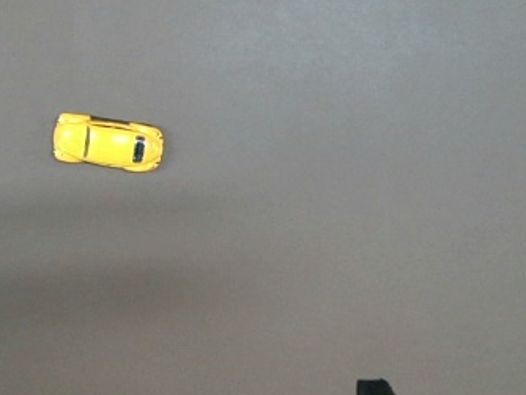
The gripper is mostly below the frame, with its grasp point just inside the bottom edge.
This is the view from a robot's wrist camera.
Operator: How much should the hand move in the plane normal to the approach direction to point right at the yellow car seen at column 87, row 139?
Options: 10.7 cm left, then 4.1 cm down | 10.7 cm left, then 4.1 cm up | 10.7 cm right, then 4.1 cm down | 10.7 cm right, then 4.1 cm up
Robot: 10.7 cm left, then 4.1 cm up
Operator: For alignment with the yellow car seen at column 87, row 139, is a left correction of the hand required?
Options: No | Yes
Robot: Yes
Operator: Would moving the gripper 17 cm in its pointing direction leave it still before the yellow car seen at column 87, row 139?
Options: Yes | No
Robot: Yes
